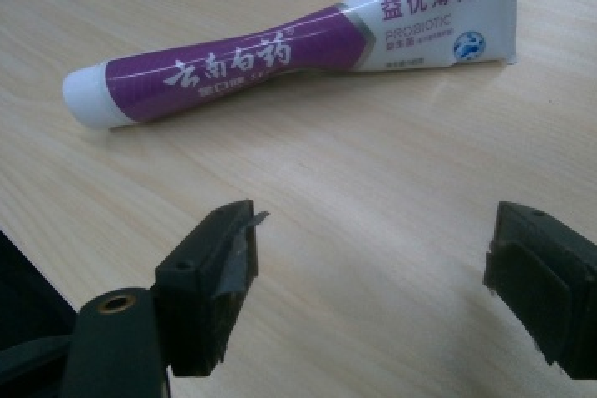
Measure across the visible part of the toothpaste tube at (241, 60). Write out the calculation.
Real span ≈ 19.5 cm
Edges: (62, 90), (516, 16)
Span in the image = √((516 − 62)² + (90 − 16)²) = 460 px
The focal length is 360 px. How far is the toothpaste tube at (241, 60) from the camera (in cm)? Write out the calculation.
Distance = focal length × real span / span in the image = 360 × 19.5 / 460 = 15.3 cm
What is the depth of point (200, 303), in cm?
6.4
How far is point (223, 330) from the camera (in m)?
0.073
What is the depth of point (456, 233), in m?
0.130
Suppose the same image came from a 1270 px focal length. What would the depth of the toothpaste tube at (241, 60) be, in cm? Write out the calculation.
Distance = focal length × real span / span in the image = 1270 × 19.5 / 460 = 53.8 cm
